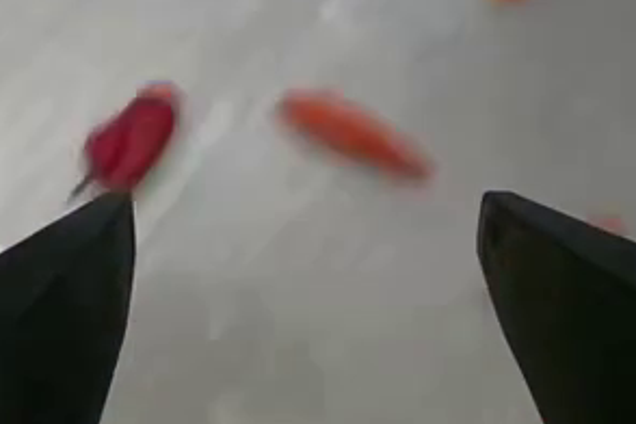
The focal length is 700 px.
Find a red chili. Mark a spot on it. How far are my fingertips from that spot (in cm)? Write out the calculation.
Where the fingertips would meet: at (311, 235), depth ≈ 11.0 cm
Red chili: at (128, 139), depth ≈ 23.3 cm
Ahead = object depth - fingertip depth = 23.3 - 11.0 = 12.3 cm
Right of the fingertips ≈ -4.9 cm
Down from the fingertips ≈ -1.0 cm
Distance = sqrt(ahead^2 + right^2 + down^2) = sqrt(12.3^2 + (-4.9)^2 + (-1.0)^2) = 13.3 cm
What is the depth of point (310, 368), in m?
0.231
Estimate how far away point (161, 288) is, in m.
0.233
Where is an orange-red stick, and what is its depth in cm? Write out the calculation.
Pixel: (353, 135)
Opposite edges: (283, 98), (430, 171)
Apparent size = sqrt((430 - 283)^2 + (171 - 98)^2) = 164 px
Physical size ≈ 6.0 cm
Distance from the camera = focal length * physical size / apparent size = 700 * 6.0 / 164 = 25.6 cm
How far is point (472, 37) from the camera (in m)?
0.272
